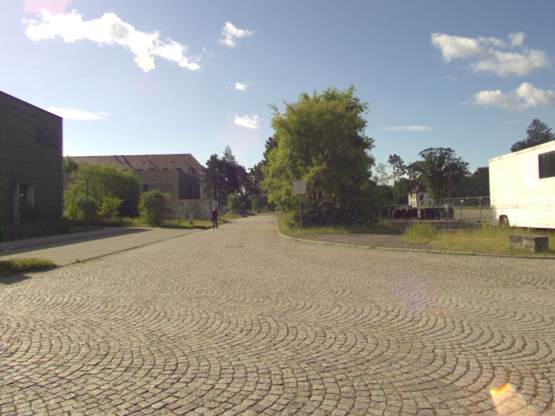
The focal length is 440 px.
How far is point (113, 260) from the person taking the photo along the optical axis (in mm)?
13332

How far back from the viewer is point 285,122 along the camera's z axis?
27.6 meters

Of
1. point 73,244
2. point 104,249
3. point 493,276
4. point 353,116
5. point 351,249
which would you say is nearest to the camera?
point 493,276

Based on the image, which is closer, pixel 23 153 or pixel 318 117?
pixel 318 117

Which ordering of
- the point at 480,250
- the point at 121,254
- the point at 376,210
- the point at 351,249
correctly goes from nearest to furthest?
1. the point at 480,250
2. the point at 121,254
3. the point at 351,249
4. the point at 376,210

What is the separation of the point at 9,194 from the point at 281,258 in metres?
29.4

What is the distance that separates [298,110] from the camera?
26.4 metres

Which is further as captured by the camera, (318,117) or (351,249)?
(318,117)

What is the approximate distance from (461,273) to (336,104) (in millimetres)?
19762

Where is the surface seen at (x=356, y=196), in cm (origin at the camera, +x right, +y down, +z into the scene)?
(481, -72, 2712)

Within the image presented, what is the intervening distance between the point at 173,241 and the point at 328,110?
12421 millimetres

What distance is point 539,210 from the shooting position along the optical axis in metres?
18.1

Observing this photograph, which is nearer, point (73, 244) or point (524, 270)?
point (524, 270)

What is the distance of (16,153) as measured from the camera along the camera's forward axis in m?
35.2

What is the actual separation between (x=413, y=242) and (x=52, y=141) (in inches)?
1424

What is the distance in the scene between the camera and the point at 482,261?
12078 millimetres

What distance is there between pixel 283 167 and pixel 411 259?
16.9 meters

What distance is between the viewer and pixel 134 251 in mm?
16558

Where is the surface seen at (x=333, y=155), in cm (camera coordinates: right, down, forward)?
(327, -300, 2600)

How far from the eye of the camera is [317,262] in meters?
12.7

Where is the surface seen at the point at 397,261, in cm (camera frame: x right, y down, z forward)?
(338, 146, 1261)

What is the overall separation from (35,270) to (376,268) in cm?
846

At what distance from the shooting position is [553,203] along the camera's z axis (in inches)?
674
